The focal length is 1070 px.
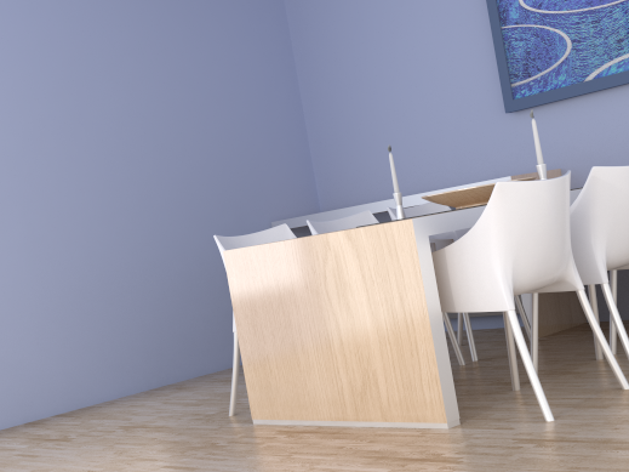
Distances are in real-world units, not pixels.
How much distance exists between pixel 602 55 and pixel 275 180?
2244mm

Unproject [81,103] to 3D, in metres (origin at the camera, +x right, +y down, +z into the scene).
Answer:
(-1.31, -0.75, 6.00)

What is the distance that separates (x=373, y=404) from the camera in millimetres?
3896

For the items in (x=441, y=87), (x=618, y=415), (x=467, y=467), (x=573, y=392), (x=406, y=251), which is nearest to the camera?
(x=467, y=467)

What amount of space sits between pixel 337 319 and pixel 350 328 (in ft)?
0.22

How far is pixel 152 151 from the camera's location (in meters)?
6.31

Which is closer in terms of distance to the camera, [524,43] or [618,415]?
[618,415]

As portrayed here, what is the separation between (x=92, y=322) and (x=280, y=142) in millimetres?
1891

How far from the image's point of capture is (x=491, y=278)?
3.67m

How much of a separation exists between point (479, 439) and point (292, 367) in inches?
37.9

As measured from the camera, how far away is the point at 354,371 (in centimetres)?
394

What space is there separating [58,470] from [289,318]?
3.47 feet

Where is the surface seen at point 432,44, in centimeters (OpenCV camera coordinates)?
(68, -112, 644)

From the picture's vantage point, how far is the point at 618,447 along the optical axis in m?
3.06

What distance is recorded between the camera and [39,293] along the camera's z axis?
223 inches

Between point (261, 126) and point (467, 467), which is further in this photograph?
point (261, 126)

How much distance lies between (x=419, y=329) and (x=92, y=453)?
149cm

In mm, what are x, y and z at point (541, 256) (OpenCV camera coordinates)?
(761, 71, 3727)

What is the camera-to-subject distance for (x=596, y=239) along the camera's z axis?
4.07 m

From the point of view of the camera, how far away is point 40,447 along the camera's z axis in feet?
15.3

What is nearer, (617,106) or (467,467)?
(467,467)

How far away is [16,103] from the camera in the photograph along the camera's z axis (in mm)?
5703

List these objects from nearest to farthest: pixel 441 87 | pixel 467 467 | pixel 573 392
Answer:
1. pixel 467 467
2. pixel 573 392
3. pixel 441 87
